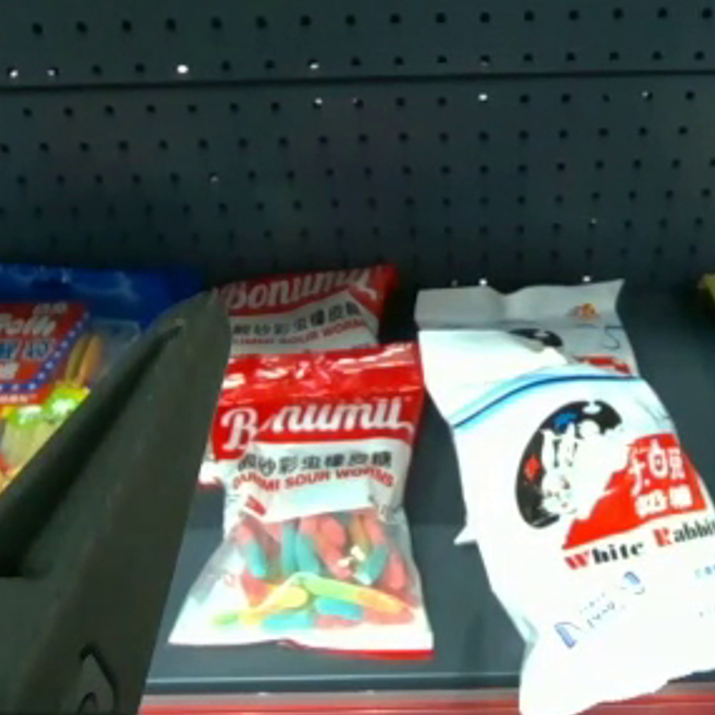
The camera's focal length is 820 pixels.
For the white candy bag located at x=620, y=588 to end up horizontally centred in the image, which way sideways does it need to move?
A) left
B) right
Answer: A
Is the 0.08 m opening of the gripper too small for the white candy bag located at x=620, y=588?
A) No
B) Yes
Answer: B
